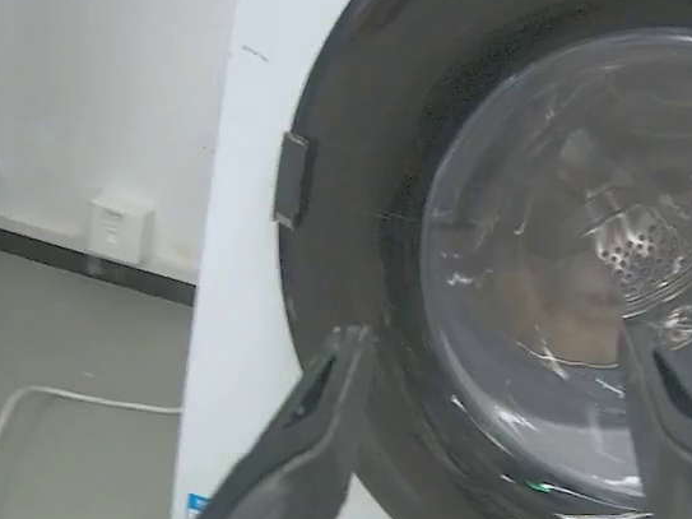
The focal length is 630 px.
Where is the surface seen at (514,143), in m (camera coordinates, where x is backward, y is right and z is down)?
(-0.440, 0.119, -0.084)

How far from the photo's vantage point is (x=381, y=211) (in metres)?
0.450

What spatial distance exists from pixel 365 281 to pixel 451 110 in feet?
0.443

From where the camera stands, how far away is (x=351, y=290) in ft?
1.511

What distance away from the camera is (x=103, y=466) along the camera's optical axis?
0.819 m

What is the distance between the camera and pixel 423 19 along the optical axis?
39.0 cm

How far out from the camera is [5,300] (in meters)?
1.135

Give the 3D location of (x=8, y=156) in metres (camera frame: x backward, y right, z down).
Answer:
(-1.217, -0.559, -0.171)

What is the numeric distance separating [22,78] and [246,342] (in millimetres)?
843

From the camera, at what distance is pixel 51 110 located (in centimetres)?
116.5

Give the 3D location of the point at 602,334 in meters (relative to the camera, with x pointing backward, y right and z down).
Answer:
(-0.474, 0.205, 0.061)

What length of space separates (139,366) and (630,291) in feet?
2.542

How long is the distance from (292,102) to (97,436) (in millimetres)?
601

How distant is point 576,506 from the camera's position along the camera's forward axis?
1.442ft

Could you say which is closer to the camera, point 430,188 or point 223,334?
point 430,188

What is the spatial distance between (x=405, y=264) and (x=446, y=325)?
0.066 metres

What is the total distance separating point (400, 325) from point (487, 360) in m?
0.086

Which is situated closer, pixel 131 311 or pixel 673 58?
pixel 673 58

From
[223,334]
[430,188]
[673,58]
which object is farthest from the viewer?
[223,334]

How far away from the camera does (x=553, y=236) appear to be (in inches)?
18.29

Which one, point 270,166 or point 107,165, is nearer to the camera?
point 270,166

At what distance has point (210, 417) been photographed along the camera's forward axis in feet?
1.856

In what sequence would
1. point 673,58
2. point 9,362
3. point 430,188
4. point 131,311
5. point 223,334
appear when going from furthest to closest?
1. point 131,311
2. point 9,362
3. point 223,334
4. point 430,188
5. point 673,58
